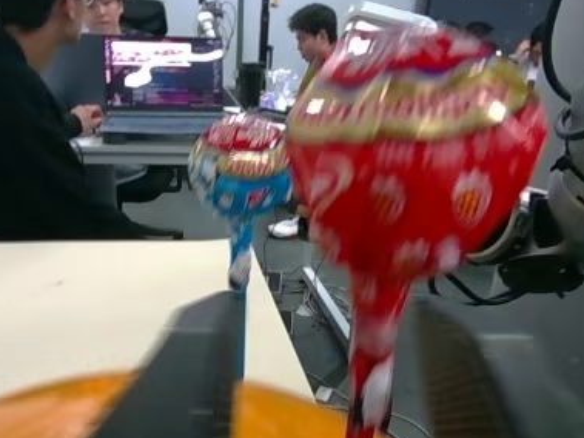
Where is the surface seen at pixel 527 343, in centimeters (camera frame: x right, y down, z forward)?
(3.3, 1.7, 8.4)

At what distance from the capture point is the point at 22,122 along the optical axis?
968 mm

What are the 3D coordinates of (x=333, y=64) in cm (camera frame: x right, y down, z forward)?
(0.7, -2.7, 11.0)

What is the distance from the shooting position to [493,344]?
0.274ft

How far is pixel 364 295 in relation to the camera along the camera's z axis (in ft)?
0.355

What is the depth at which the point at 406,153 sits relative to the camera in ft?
0.317

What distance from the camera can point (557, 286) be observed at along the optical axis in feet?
1.463

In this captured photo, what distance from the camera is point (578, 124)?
388 millimetres

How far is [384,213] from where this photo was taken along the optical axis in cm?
9.8

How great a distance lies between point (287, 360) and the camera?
528 millimetres

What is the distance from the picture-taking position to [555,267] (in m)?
0.437
